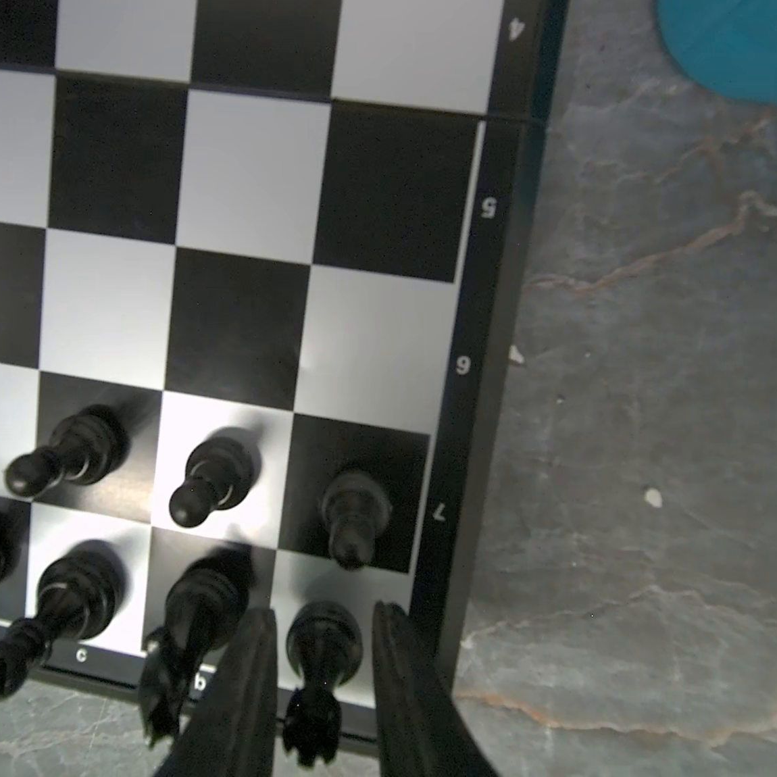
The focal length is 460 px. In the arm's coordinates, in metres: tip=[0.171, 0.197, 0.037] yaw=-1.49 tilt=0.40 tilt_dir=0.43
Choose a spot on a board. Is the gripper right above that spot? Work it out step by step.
Board: at (172, 192)
Spot straight below the gripper: (325, 589)
Offset right in the image: about -0.034 m
Offset up in the image: about 0.086 m
Image right, in the arm's axes = (cos(yaw), sin(yaw)) = (cos(-1.49), sin(-1.49)) = (0.081, -0.997)
Image up, in the arm's axes = (-sin(yaw), cos(yaw)) = (0.997, 0.081)
Move = offset right * image right + offset up * image up = -0.034 * (0.081, -0.997) + 0.086 * (0.997, 0.081) = (0.083, 0.041) m
New position = tip + move = (0.171, 0.197) + (0.083, 0.041) = (0.254, 0.238) m
Distance to move = sqrt(0.083^2 + 0.041^2) = 0.093 m
Lined up (within 0.02 m)? 0.093 >= 0.02, so no
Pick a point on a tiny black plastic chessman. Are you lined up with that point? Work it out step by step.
Tiny black plastic chessman: at (82, 584)
Spot straight below the gripper: (325, 589)
Offset right in the image: about -0.056 m
Offset up in the image: about 0.003 m
Image right, in the arm's axes = (cos(yaw), sin(yaw)) = (cos(-1.49), sin(-1.49)) = (0.081, -0.997)
Image up, in the arm's axes = (-sin(yaw), cos(yaw)) = (0.997, 0.081)
Move = offset right * image right + offset up * image up = -0.056 * (0.081, -0.997) + 0.003 * (0.997, 0.081) = (-0.002, 0.056) m
New position = tip + move = (0.171, 0.197) + (-0.002, 0.056) = (0.169, 0.253) m
Distance to move = sqrt((-0.002)^2 + 0.056^2) = 0.056 m
Lined up (within 0.02 m)? 0.056 >= 0.02, so no
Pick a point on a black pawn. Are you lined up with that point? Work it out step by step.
Black pawn: at (82, 454)
Spot straight below the gripper: (325, 589)
Offset right in the image: about -0.053 m
Offset up in the image: about 0.032 m
Image right, in the arm's axes = (cos(yaw), sin(yaw)) = (cos(-1.49), sin(-1.49)) = (0.081, -0.997)
Image up, in the arm's axes = (-sin(yaw), cos(yaw)) = (0.997, 0.081)
Move = offset right * image right + offset up * image up = -0.053 * (0.081, -0.997) + 0.032 * (0.997, 0.081) = (0.028, 0.055) m
New position = tip + move = (0.171, 0.197) + (0.028, 0.055) = (0.199, 0.252) m
Distance to move = sqrt(0.028^2 + 0.055^2) = 0.062 m
Lined up (within 0.02 m)? 0.062 >= 0.02, so no
